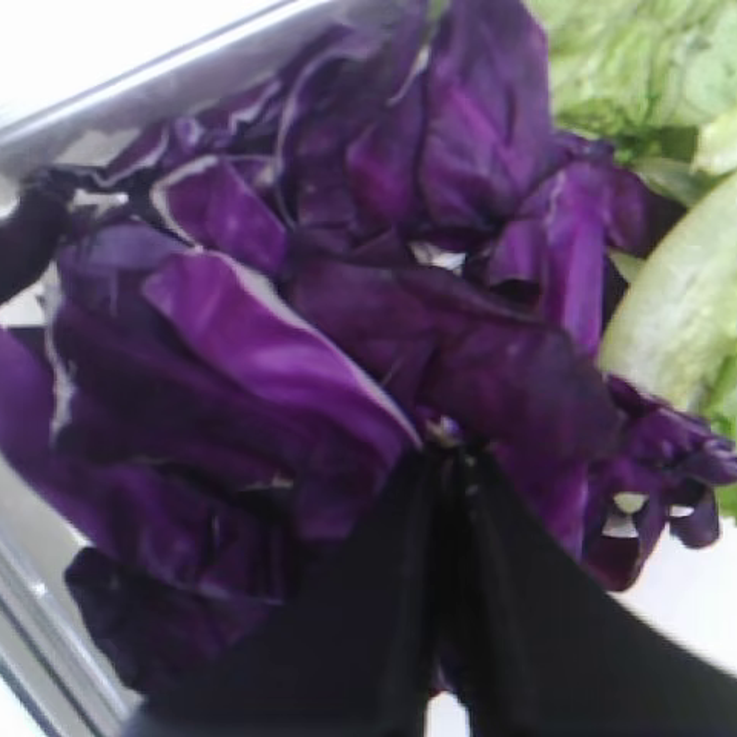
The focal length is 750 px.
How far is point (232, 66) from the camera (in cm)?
12.4
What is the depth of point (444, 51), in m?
0.117
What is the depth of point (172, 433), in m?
0.126
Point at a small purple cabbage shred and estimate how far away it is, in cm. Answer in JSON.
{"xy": [350, 264], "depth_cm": 12.2}
